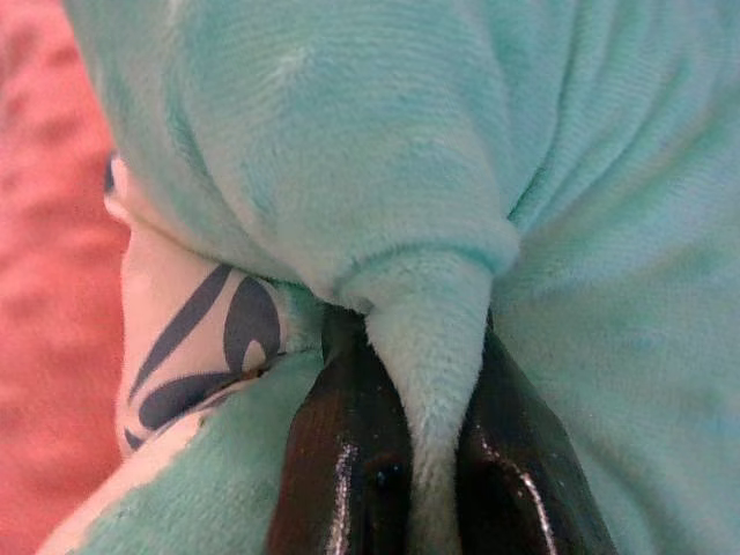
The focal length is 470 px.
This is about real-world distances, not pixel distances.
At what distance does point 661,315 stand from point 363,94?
0.256 feet

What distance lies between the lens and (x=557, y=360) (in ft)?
0.312

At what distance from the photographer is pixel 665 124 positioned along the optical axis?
100mm

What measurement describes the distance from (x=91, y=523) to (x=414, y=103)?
0.084 m

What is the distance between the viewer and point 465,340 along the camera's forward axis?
0.062 metres

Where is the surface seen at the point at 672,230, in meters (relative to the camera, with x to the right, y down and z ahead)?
(0.065, -0.010, 0.101)

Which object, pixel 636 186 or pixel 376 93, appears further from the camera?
pixel 636 186

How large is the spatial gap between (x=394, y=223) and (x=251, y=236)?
32 mm

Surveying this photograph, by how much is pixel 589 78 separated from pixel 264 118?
0.065m

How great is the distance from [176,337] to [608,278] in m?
0.093

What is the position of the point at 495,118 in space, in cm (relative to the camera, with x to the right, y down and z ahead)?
(1.9, -2.5, 7.3)

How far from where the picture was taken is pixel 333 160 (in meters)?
0.065

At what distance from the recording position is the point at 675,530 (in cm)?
8.4

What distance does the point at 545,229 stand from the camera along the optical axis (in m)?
0.098

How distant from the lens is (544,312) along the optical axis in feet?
0.319

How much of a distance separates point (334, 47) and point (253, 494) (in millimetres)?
68

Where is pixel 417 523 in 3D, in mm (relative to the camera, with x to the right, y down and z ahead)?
(6, 32, 61)

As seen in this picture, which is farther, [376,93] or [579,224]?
[579,224]

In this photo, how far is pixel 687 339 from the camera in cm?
9.8

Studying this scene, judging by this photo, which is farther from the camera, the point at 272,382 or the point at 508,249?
the point at 272,382

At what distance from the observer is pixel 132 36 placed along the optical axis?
0.072 metres
